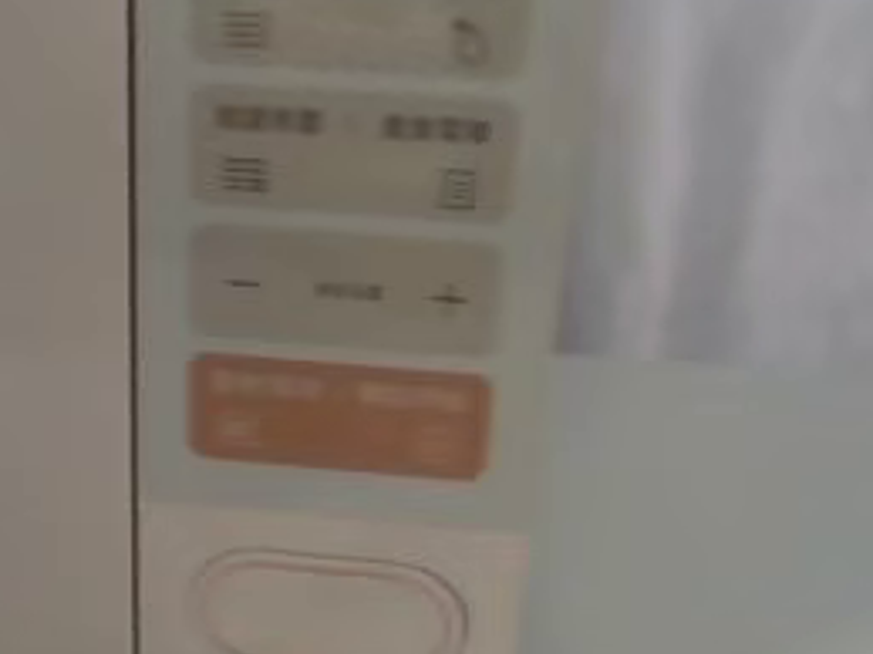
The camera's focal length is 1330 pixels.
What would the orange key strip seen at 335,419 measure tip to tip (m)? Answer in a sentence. At its longest, the orange key strip seen at 335,419 measures roughly 0.059m.
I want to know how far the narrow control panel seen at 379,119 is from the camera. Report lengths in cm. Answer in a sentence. In camera coordinates, the narrow control panel seen at 379,119 has a depth of 23.6cm.
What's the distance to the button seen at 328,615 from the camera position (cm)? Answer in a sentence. The distance between the lens and the button seen at 328,615 is 27.8cm.
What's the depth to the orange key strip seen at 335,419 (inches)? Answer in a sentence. Measured from the camera, the orange key strip seen at 335,419 is 10.2in away.
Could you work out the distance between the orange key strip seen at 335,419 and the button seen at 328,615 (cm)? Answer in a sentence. In the real scene, the orange key strip seen at 335,419 and the button seen at 328,615 are separated by 4.6cm, point to point.
